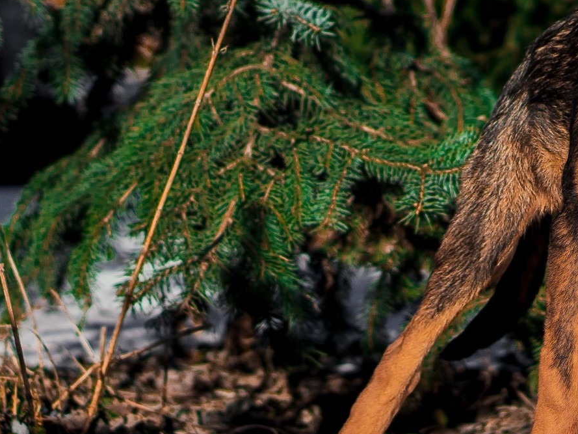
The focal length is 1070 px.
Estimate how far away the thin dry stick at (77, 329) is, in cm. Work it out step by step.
Edge pixels: (49, 290), (97, 363)
Actual size ≈ 27.5 cm
Size in the image = √((97 - 49)² + (363 - 290)²) = 87 px
Distance = focal length × actual size / size in the image = 1070 × 27.5 / 87 = 338.2 cm
